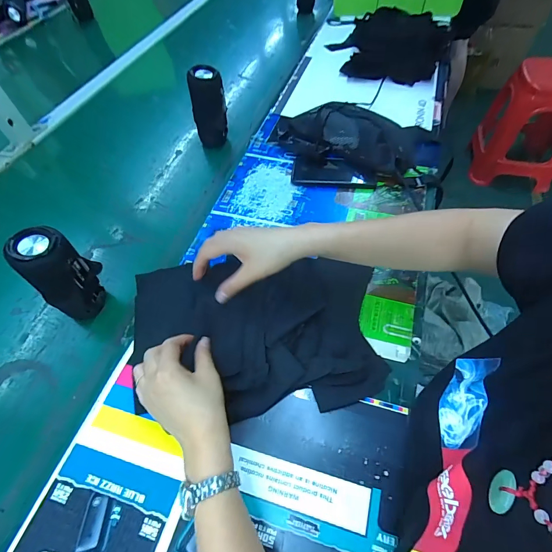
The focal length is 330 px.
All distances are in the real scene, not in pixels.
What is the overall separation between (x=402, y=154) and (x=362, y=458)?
1.705ft

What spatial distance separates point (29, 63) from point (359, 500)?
151.2cm

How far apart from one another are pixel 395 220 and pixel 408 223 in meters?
0.015

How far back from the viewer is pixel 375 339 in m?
0.442

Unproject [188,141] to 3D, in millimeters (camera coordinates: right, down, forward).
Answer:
(-191, -296, 732)

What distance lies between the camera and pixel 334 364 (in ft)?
1.338

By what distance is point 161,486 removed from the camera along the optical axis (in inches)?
14.05

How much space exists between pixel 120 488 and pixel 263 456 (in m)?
0.160

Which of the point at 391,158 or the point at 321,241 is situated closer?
the point at 321,241

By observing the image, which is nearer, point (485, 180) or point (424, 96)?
point (424, 96)

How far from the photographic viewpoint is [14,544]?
0.335m

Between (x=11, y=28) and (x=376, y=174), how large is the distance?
3.915 ft

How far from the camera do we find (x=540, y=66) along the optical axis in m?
1.238

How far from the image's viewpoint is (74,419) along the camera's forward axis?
40.9 centimetres

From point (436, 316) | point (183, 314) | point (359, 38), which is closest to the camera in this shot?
point (183, 314)

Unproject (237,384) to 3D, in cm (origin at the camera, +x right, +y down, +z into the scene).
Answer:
(-4.5, 13.0, 38.8)

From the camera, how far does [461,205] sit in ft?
5.001

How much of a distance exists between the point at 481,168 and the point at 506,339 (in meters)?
1.576

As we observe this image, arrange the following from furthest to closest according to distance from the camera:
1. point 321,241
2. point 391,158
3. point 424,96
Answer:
point 424,96
point 391,158
point 321,241

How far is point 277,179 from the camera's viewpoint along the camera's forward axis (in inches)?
25.23

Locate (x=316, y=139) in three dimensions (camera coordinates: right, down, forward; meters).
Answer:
(0.082, -0.276, 0.671)

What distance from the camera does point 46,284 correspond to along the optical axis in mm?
417

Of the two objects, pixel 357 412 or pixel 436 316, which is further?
pixel 436 316
